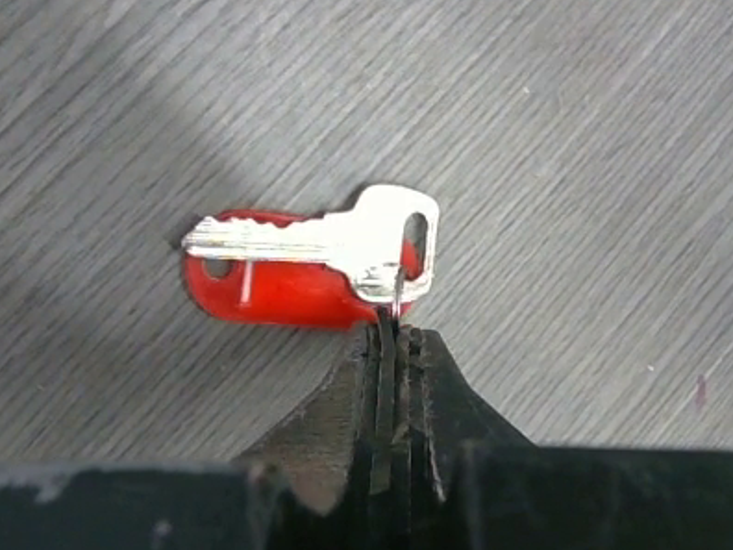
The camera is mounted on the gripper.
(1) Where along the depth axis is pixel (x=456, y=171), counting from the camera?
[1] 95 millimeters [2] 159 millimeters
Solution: [2] 159 millimeters
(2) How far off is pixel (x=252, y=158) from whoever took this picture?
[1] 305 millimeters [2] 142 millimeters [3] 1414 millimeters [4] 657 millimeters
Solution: [2] 142 millimeters
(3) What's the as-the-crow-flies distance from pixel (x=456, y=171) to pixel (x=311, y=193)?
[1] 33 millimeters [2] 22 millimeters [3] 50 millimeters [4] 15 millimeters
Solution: [1] 33 millimeters
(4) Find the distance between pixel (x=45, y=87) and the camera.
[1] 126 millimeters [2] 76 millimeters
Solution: [1] 126 millimeters
